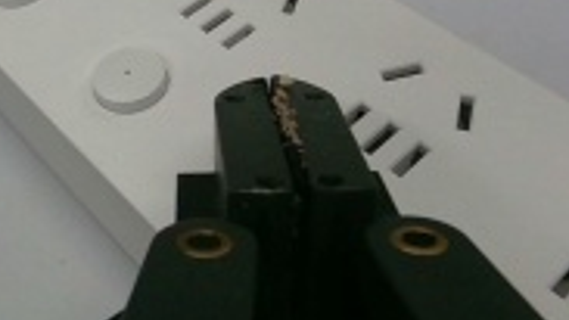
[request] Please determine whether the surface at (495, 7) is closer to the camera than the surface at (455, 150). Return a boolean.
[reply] False
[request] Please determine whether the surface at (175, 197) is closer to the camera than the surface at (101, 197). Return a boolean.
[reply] True
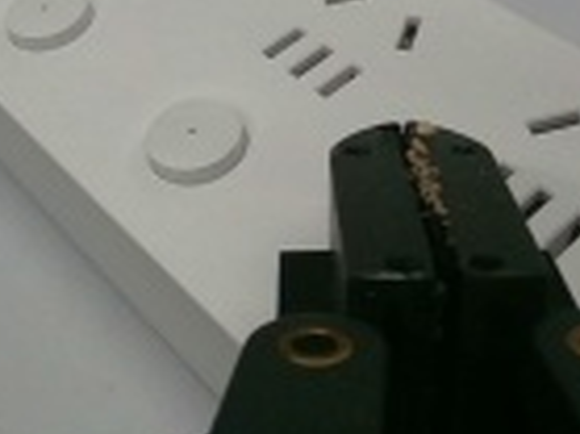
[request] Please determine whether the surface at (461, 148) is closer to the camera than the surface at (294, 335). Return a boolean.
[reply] False
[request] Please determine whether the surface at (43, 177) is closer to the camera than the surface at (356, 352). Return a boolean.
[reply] False
